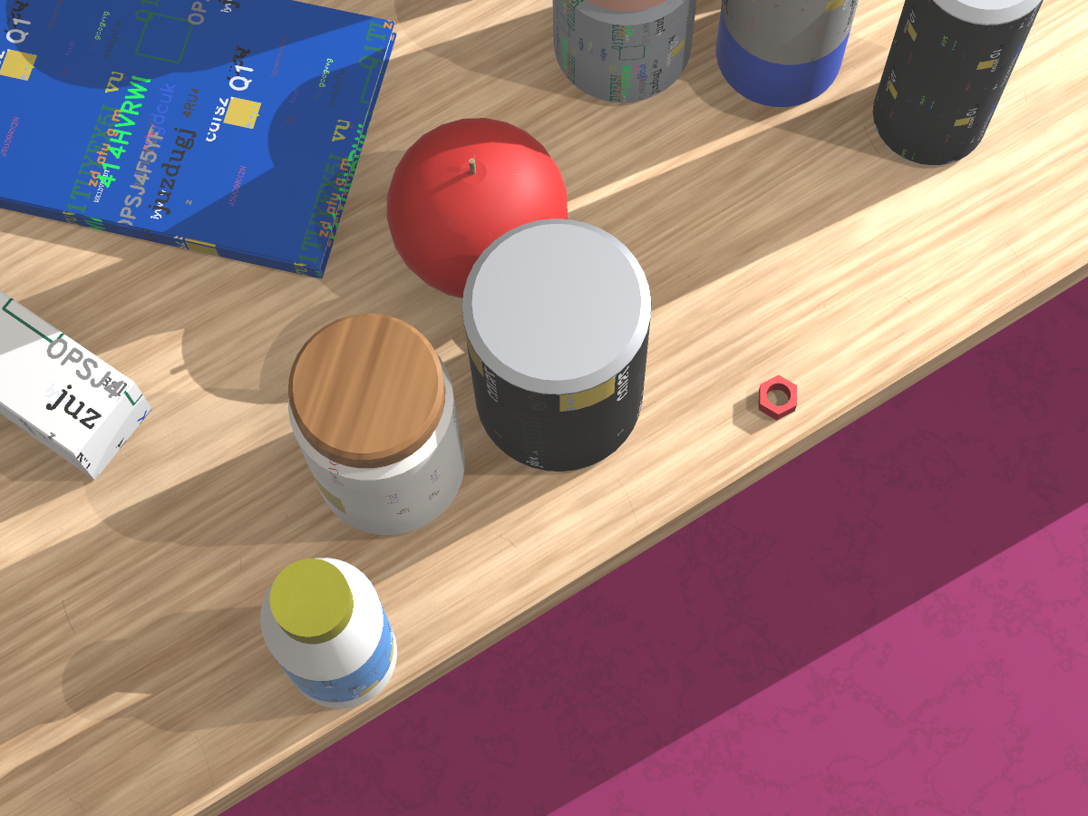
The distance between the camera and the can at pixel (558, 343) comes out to 73.2 cm.
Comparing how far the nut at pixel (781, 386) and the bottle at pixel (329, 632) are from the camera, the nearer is the bottle.
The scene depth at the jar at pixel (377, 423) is 72.5 cm.
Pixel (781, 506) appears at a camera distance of 178.1 cm.
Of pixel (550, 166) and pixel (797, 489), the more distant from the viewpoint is pixel (797, 489).
